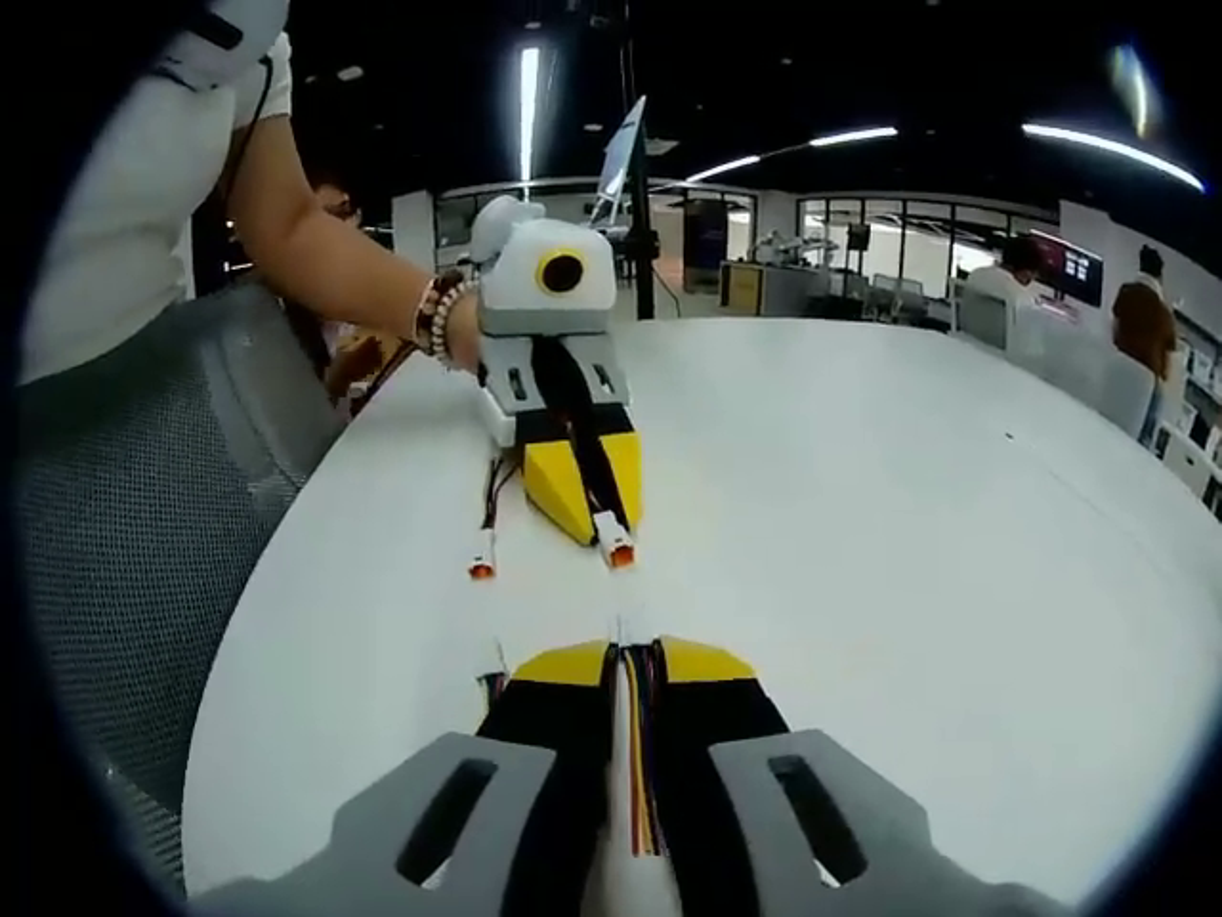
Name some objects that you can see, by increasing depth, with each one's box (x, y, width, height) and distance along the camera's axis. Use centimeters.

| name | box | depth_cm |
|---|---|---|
| beaded bracelet | [412, 269, 52, 86] | 25.1 |
| beaded bracelet | [430, 281, 45, 86] | 25.9 |
| gray mesh chair | [871, 273, 57, 50] | 419.1 |

